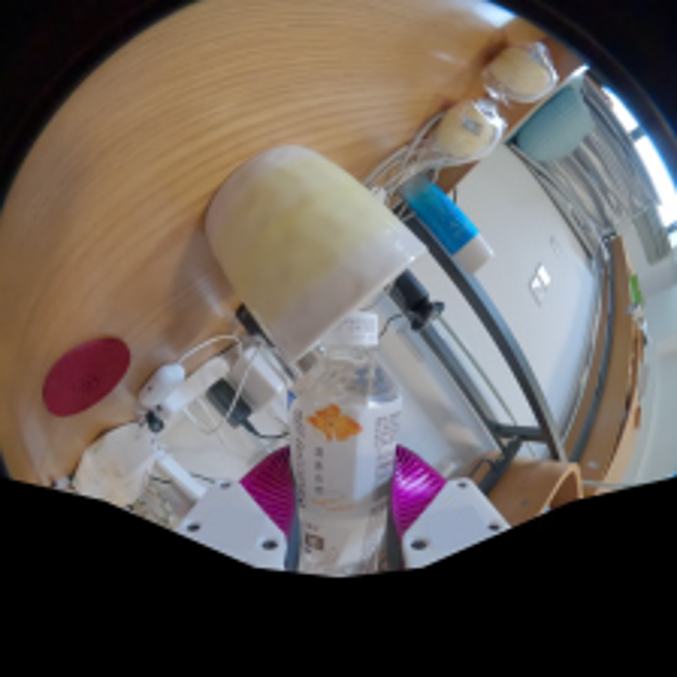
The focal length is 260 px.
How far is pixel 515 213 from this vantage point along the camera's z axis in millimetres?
742

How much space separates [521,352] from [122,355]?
471 millimetres

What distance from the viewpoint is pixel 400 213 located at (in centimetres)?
32.2

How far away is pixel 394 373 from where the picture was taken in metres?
0.511

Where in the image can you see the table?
(152, 152)

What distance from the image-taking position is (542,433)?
0.352 m

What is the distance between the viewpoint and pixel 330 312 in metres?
0.089

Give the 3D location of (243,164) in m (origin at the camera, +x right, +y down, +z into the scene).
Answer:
(-0.044, -0.079, 0.096)

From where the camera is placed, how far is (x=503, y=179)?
0.776 m

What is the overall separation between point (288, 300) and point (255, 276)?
19mm

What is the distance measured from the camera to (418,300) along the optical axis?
0.327 meters

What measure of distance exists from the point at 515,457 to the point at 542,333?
1.513ft

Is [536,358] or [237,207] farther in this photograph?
[536,358]

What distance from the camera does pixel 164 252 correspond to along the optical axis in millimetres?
106

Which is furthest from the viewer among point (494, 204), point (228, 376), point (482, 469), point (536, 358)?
point (494, 204)

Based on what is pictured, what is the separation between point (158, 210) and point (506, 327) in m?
0.406

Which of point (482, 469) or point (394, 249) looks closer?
point (394, 249)

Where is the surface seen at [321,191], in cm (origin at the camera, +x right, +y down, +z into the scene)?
(-0.7, -5.7, 9.3)
